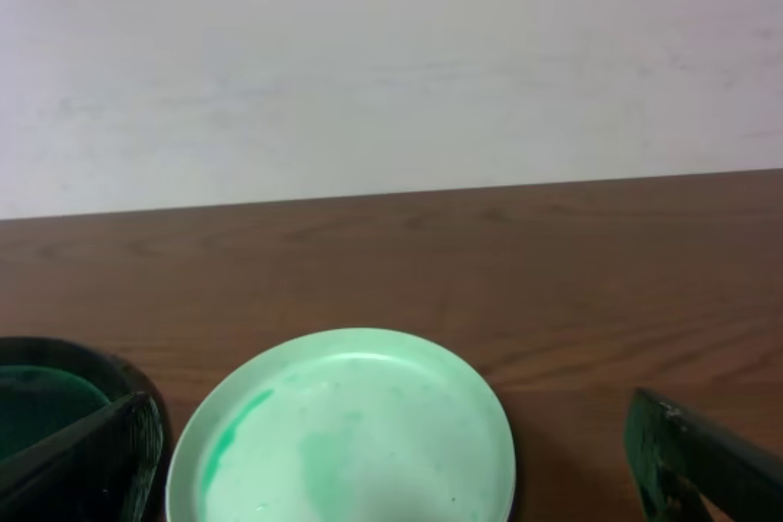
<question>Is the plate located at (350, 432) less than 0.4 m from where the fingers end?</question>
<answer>yes</answer>
